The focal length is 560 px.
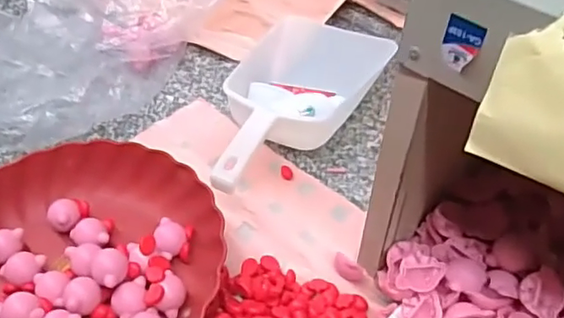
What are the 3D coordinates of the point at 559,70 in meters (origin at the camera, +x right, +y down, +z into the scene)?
(0.117, -0.038, 0.251)

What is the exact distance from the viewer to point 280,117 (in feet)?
1.728

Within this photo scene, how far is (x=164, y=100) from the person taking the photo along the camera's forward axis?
624mm

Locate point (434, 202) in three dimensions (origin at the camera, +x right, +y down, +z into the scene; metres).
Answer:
(0.116, 0.034, 0.445)

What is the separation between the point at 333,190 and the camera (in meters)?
0.541

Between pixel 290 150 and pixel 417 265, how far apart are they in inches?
7.78

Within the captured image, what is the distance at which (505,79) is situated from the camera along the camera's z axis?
26.6cm

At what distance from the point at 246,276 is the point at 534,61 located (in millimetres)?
276

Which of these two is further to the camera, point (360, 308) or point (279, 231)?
point (279, 231)

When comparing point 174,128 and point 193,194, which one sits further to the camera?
point 174,128

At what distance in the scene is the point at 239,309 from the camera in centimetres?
42.6

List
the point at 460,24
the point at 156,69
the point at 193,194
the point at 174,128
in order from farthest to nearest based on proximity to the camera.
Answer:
the point at 156,69, the point at 174,128, the point at 193,194, the point at 460,24

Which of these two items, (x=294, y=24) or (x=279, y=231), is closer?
(x=279, y=231)

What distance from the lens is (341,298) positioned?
444 mm

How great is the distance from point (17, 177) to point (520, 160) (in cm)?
41.8

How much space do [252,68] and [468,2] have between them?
362 mm

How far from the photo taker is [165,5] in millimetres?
613

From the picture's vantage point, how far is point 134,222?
1.678ft

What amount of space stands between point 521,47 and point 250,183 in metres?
0.320

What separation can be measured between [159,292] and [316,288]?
0.125m

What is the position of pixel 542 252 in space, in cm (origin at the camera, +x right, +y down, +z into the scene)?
(18.7, 6.8, 42.6)

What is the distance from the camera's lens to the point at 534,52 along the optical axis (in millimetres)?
256

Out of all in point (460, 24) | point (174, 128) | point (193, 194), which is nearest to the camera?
point (460, 24)
